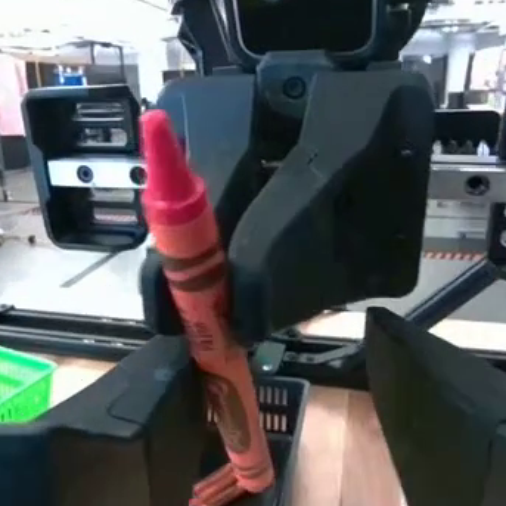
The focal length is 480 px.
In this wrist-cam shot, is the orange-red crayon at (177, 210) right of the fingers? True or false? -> false
